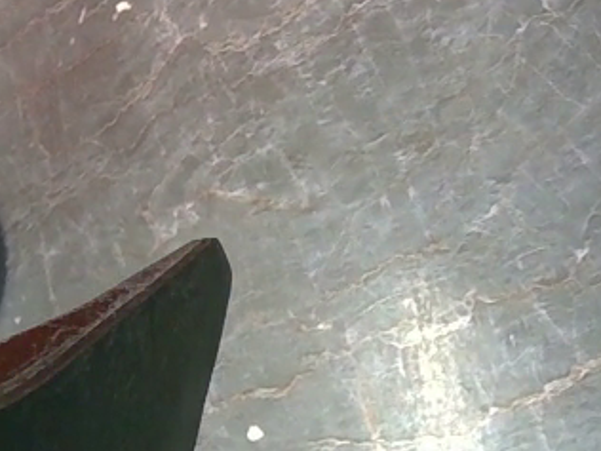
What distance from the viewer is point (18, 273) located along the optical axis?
425mm

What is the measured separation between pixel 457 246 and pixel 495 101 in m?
0.059

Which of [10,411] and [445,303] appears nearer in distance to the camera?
[10,411]

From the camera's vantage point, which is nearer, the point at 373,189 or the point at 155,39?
the point at 373,189

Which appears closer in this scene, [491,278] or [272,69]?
[491,278]

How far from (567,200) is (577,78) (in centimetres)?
4.7

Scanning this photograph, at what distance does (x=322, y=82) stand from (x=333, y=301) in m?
0.092

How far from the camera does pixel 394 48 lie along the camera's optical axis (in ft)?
1.094

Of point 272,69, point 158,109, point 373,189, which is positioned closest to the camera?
point 373,189

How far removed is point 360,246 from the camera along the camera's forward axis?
339 mm

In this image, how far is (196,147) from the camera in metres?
0.379

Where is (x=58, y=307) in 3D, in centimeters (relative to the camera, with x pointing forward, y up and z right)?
(41.3, -3.7, -10.9)

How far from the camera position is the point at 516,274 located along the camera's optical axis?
30.7 cm

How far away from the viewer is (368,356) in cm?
33.7

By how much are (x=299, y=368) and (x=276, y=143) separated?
0.095 meters

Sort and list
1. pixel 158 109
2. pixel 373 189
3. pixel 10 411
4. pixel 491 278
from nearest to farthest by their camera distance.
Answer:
pixel 10 411 → pixel 491 278 → pixel 373 189 → pixel 158 109

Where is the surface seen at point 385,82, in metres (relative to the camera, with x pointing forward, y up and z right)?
(0.335, 0.059, 0.035)

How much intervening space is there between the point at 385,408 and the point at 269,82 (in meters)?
0.146

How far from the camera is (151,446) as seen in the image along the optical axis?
0.122 metres

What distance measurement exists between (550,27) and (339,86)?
92 millimetres

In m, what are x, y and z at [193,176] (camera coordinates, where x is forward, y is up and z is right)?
(0.379, 0.022, -0.046)

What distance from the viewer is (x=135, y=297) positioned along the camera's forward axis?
0.120m

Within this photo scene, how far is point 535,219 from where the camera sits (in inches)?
11.96
